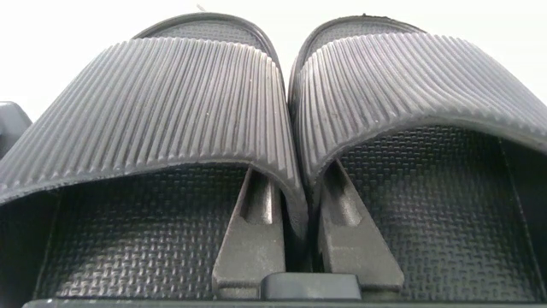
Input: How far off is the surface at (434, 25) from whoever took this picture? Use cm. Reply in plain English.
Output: Maybe 36.6 cm.
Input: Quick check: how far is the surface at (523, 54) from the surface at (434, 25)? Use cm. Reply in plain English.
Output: About 11.1 cm, straight-line.
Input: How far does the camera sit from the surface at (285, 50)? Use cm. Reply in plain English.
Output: I'd say 35.2 cm.
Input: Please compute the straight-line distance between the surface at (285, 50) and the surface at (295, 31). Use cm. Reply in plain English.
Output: Approximately 3.3 cm.
